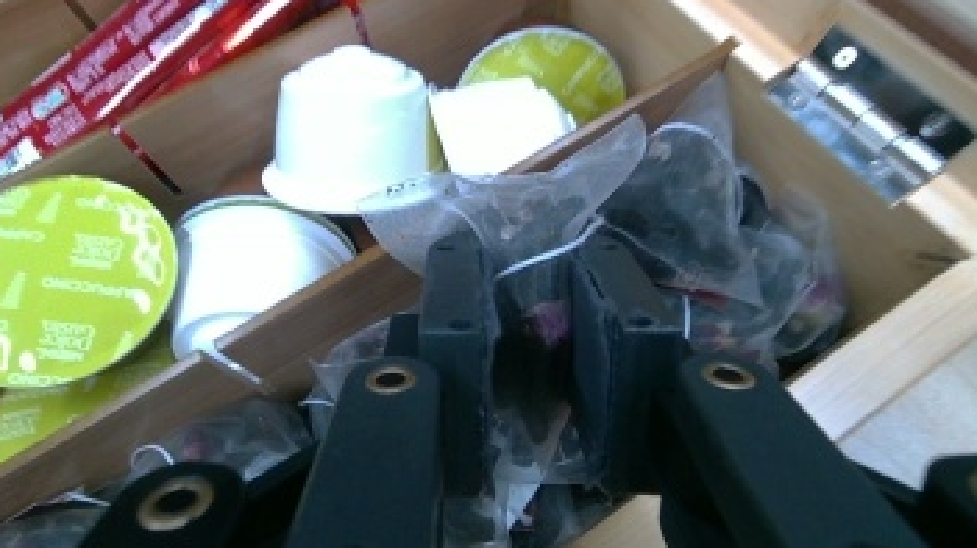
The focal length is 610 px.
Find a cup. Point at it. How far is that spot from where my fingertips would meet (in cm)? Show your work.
Where the fingertips would meet: at (517, 271), depth ≈ 11.2 cm
Cup: at (354, 132), depth ≈ 14.9 cm
Forward = object depth − fingertip depth = 14.9 − 11.2 = 3.7 cm
Right of the fingertips ≈ -3.7 cm
Down from the fingertips ≈ -3.2 cm
Straight-line distance = √(forward² + right² + down²) = √(3.7² + (-3.7)² + (-3.2)²) = 6.1 cm
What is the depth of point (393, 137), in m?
0.15
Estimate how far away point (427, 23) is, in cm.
17.8
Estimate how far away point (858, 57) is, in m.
0.13
